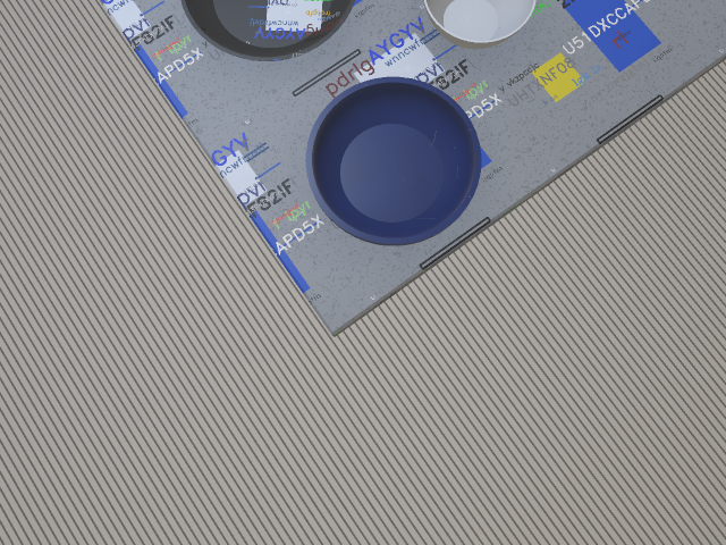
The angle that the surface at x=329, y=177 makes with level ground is 38°.
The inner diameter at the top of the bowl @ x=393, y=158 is 11 centimeters.
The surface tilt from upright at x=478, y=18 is 90°.
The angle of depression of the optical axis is 81°.
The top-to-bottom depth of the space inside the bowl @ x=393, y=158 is 3 centimeters.
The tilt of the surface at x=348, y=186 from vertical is 88°.
